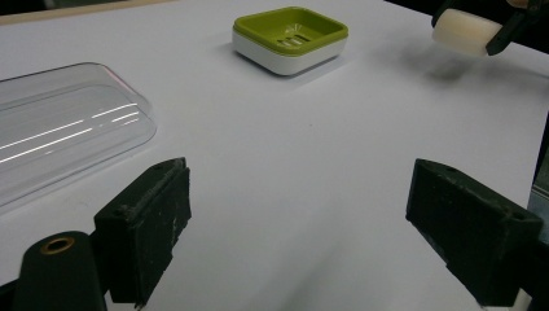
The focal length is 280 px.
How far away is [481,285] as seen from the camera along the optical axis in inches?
2.77

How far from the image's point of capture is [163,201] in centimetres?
7.6

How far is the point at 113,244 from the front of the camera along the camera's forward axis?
63 millimetres

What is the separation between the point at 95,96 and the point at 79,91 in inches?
0.60

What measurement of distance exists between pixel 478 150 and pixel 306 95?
0.175m

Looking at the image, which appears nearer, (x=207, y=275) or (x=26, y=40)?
(x=207, y=275)

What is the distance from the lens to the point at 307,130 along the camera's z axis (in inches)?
9.81

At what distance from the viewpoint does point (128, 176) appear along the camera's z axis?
18.6 centimetres

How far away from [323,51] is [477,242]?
0.287 metres

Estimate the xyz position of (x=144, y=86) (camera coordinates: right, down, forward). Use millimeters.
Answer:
(-120, -64, 261)

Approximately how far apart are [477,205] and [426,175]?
0.018m

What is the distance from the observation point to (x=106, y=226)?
6.3 cm

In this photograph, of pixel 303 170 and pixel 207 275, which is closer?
pixel 207 275

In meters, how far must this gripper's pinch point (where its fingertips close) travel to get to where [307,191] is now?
0.091

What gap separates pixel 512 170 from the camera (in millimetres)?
253

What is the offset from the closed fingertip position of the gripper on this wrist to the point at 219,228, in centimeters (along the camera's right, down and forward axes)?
(-4.3, 3.8, 5.7)

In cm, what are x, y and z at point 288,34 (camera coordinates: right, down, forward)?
(2.0, -16.0, 37.2)

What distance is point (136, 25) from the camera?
1.154 ft

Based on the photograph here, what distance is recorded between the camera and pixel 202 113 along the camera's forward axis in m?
0.246

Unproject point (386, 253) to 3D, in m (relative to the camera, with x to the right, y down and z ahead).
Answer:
(0.071, 0.061, 0.174)

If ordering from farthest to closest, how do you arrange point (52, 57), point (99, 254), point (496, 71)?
point (496, 71)
point (52, 57)
point (99, 254)

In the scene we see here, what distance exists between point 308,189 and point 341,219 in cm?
3.0

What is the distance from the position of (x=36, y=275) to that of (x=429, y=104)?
0.355 m

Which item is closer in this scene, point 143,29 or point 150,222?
point 150,222

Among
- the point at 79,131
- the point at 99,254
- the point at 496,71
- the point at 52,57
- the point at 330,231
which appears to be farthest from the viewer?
the point at 496,71

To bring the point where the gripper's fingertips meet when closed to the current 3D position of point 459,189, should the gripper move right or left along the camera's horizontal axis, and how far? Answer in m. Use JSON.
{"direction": "right", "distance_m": 0.040}

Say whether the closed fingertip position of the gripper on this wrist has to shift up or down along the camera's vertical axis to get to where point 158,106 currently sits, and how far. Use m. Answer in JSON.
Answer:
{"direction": "up", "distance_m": 0.048}
